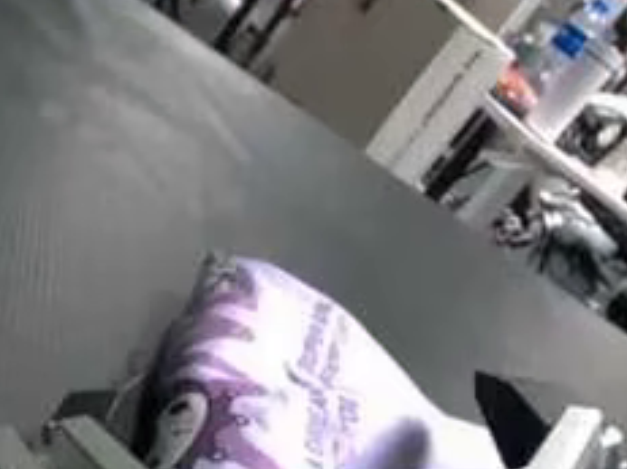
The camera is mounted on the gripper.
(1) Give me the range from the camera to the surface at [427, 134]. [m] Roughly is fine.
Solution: 1.4 m
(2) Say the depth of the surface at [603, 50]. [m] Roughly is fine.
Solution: 1.5 m
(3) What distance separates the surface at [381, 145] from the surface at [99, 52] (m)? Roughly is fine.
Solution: 1.0 m
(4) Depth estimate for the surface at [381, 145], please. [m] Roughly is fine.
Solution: 1.4 m
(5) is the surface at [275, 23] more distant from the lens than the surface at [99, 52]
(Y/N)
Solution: Y
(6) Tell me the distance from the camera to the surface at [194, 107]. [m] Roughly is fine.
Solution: 0.5 m
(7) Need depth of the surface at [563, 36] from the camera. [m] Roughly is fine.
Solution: 1.6 m
